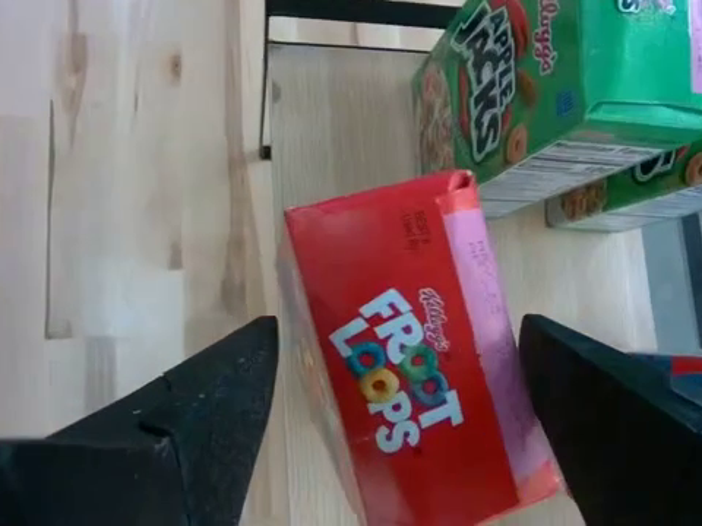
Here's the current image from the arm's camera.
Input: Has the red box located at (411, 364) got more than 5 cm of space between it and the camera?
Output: yep
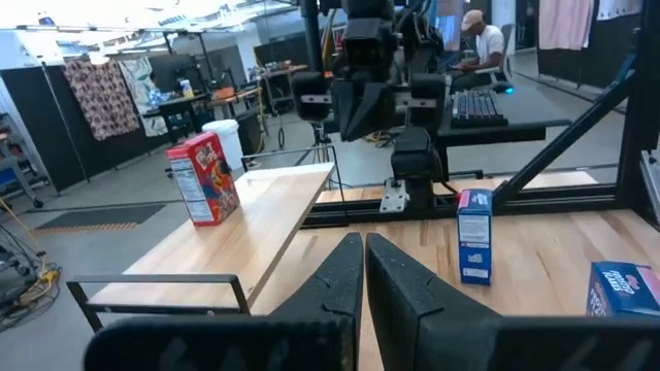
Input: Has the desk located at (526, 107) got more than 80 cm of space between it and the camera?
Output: yep
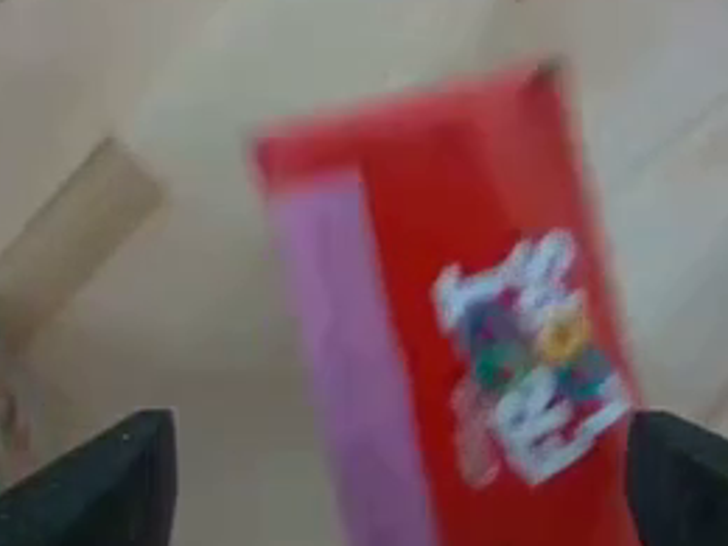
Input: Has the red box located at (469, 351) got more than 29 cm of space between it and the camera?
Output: nope
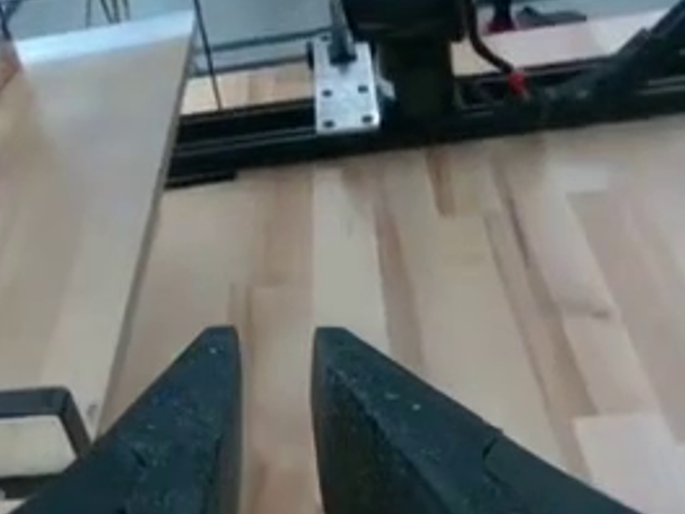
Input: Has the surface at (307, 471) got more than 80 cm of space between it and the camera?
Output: nope
